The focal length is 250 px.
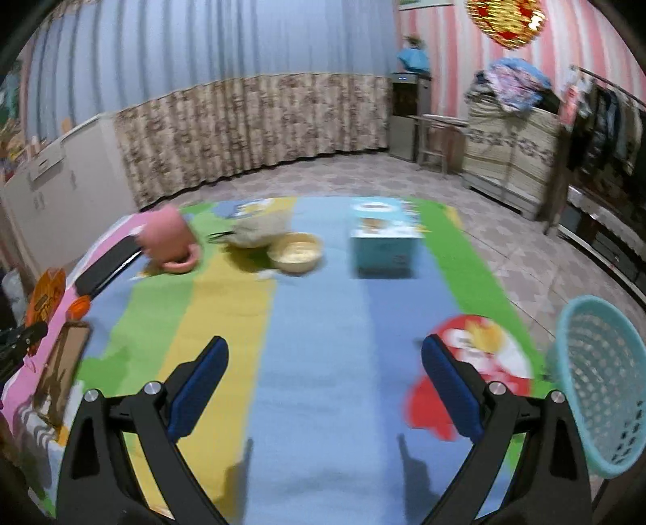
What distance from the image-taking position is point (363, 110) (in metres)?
2.400

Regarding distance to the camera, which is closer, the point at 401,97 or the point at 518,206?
the point at 518,206

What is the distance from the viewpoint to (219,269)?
0.294 m

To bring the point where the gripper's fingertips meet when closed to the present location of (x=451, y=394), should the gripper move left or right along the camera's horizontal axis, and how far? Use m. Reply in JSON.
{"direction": "right", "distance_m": 0.046}

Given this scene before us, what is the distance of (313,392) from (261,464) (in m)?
0.070

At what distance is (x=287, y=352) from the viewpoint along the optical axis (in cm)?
20.2

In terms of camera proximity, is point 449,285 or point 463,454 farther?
point 449,285

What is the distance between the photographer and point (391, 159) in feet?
8.295

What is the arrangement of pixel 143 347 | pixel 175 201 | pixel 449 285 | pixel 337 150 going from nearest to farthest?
pixel 143 347
pixel 449 285
pixel 175 201
pixel 337 150

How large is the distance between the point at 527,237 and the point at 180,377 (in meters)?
1.844

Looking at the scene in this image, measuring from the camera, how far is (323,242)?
13.01 inches

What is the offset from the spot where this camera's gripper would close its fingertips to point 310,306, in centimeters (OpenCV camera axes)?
(-1.4, 0.4, 11.4)

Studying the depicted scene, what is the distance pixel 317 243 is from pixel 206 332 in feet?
0.543

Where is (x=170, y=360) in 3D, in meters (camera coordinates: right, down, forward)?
(-0.145, 0.090, 0.189)

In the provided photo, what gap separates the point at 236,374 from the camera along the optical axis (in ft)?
0.603

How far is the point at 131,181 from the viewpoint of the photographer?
1.573 meters

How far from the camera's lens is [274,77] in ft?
5.954

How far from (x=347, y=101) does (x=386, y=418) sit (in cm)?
284.4

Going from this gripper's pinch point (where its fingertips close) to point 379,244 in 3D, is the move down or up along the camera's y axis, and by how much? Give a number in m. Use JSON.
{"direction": "up", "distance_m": 0.058}

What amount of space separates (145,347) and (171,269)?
11.9 centimetres

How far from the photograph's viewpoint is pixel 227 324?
0.227 metres

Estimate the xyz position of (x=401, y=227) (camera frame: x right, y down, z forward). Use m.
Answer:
(0.088, -0.043, 0.270)

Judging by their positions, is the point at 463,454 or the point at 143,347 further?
the point at 143,347

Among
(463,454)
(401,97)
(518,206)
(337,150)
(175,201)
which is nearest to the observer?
(463,454)

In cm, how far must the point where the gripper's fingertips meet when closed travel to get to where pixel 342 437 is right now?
8.4

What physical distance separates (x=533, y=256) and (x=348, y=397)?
60.25 inches

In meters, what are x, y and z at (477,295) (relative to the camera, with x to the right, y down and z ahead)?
(0.174, 0.034, 0.240)
